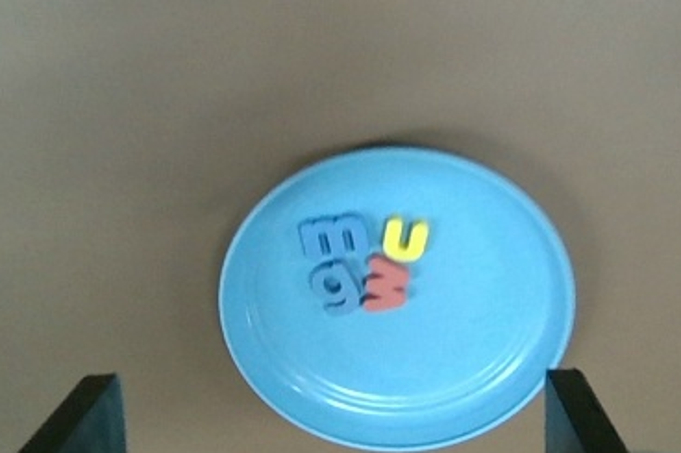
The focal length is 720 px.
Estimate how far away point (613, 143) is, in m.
0.379
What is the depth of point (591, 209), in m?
0.393
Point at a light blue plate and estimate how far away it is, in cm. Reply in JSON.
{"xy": [422, 367], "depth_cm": 42.5}
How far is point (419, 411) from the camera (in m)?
0.430
